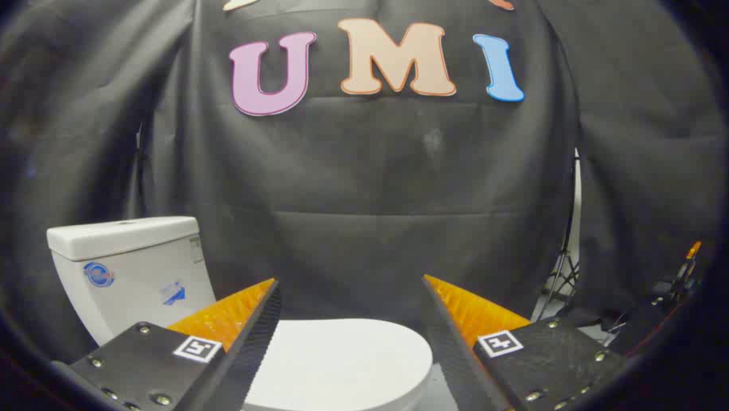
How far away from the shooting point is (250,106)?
0.657 metres

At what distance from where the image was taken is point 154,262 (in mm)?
373

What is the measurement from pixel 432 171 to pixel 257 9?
0.882m

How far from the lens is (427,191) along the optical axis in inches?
27.03

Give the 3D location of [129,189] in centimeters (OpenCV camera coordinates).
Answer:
(-77.6, -3.7, 60.9)

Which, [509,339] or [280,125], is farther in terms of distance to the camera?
[280,125]

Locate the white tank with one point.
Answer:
[132,269]

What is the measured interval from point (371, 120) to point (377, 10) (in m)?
0.467

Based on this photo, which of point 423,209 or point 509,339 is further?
point 423,209

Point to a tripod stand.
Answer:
(562, 261)

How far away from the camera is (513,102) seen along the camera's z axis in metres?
0.668

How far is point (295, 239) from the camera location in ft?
2.269

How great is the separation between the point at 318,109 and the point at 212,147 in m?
0.344

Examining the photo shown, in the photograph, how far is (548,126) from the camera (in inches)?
26.35

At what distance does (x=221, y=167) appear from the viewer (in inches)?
26.55

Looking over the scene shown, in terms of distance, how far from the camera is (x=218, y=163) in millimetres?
674

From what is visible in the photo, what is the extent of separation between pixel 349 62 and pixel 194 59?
546 millimetres

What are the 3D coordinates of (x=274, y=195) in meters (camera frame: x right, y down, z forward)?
(-0.244, -0.029, 0.680)
